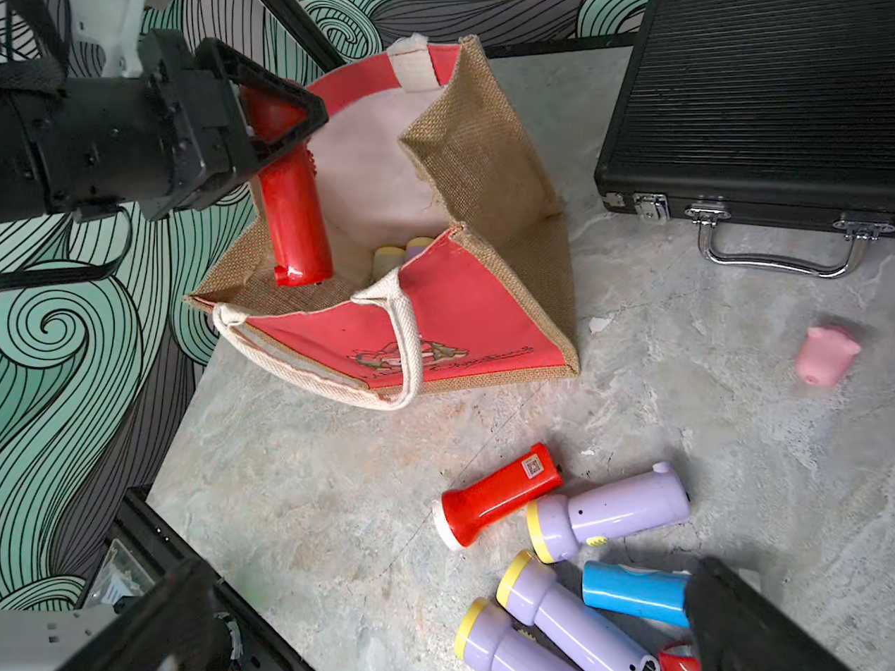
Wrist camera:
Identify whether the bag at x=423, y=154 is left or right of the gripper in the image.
Left.
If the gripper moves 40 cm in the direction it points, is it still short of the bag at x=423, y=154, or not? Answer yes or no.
No.
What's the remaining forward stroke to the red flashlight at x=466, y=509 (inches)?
Roughly 9.7 in.
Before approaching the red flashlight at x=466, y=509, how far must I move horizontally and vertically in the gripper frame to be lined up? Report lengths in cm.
2.2 cm right; 24.6 cm down.
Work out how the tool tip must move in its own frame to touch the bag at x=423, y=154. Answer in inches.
0.5 in left; 1.3 in up; 11.5 in forward.
